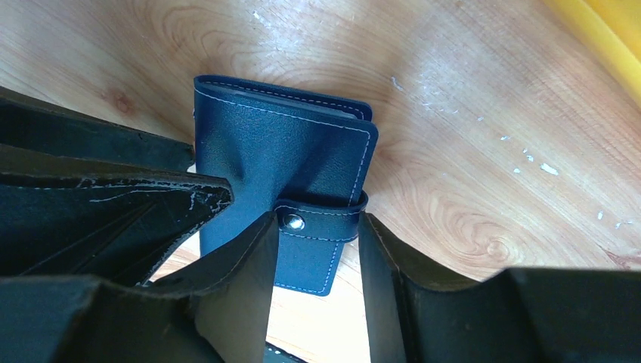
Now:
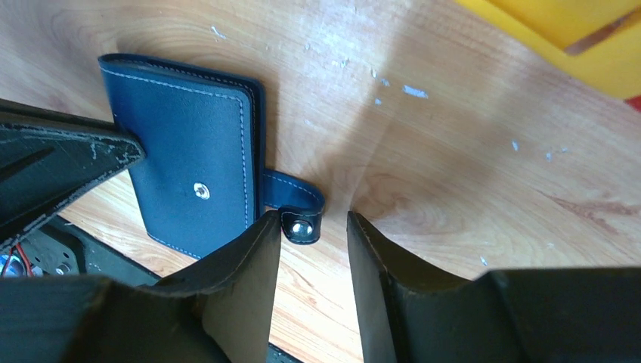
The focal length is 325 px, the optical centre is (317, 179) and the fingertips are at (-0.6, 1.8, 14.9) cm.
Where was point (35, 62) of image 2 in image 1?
[107, 47]
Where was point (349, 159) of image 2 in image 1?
[467, 208]
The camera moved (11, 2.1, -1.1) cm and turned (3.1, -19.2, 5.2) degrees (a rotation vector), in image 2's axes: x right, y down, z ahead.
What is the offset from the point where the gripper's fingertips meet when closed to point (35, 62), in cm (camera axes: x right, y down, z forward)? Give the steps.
Match in image 1: (107, 47)
Lens distortion: small
Without the rotation = (107, 47) rotated by (-3.1, 19.2, -5.2) degrees = (232, 96)
Shift in x = 232 - 35 = 197 px
Pixels from centre = 232 - 317 = -85 px
Depth = (focal length · move right - pixels from centre · move ahead) / shift = (325 · 11 - (-85) · (-1.1)) / 197 = (3575 - 93.5) / 197 = 3481.5 / 197 = 17.7 cm
Right of the camera ≈ -15.5 cm
Down from the camera ≈ -6.5 cm
Offset = (right, down, depth) - fingertips = (-15.5, -6.5, 17.7) - (-0.6, 1.8, 14.9) = (-14.9, -8.3, 2.8) cm
Between the fingers? no
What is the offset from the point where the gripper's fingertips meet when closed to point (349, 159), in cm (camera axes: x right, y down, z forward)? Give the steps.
Match in image 1: (467, 208)
Lens distortion: small
Without the rotation = (467, 208) rotated by (-3.1, 19.2, -5.2) degrees = (636, 213)
Shift in x = 636 - 349 = 287 px
Pixels from centre = 636 - 317 = 319 px
Depth = (focal length · move right - pixels from centre · move ahead) / shift = (325 · 11 - 319 · (-1.1)) / 287 = (3575 - (-350.9)) / 287 = 3925.9 / 287 = 13.7 cm
Right of the camera = (x - centre x) · depth / focal length = (349 - 317) · 13.7 / 325 = 1.3 cm
Down from the camera = (y - centre y) · depth / focal length = (159 - 179) · 13.7 / 325 = -0.8 cm
Offset = (right, down, depth) - fingertips = (1.3, -0.8, 13.7) - (-0.6, 1.8, 14.9) = (1.9, -2.6, -1.2) cm
Between the fingers? no
